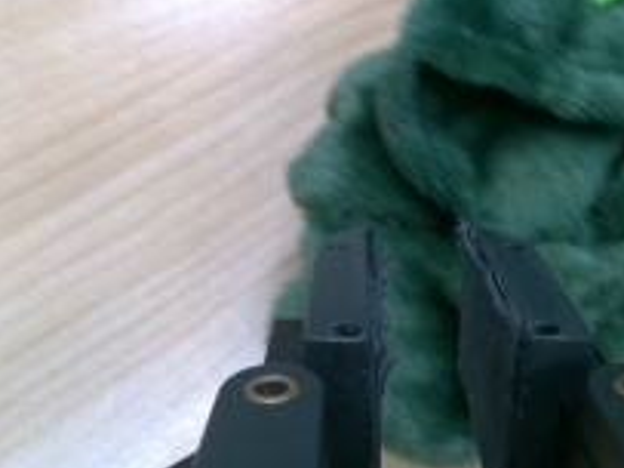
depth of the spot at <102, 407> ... 0.172 metres.
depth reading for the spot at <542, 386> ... 0.075 metres.
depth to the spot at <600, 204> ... 0.146 metres.
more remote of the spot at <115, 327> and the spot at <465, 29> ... The spot at <115, 327>.
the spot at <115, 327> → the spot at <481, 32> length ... 0.119 metres.
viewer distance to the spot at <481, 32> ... 0.140 metres.
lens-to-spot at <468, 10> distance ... 0.141 metres.
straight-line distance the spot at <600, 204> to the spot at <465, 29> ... 0.049 metres.
